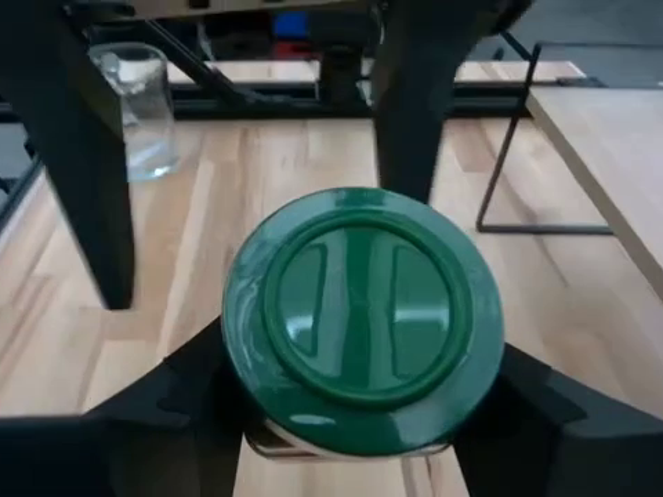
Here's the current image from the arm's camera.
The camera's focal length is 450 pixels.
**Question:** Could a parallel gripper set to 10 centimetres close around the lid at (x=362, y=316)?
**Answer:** yes

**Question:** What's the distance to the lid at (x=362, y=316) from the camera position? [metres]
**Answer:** About 0.072 metres.

